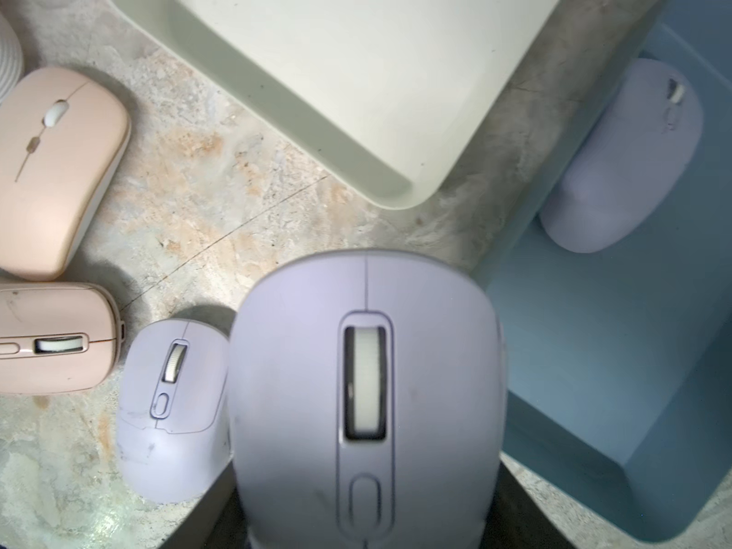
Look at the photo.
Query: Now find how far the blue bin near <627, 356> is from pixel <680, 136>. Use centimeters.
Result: 13.5 centimeters
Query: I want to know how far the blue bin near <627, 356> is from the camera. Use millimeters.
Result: 222 millimeters
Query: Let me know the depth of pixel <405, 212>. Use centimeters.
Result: 19.7 centimeters
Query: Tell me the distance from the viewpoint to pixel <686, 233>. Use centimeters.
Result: 21.5 centimeters
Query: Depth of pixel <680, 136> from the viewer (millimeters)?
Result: 171 millimeters
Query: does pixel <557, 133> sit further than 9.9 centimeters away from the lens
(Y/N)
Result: Y
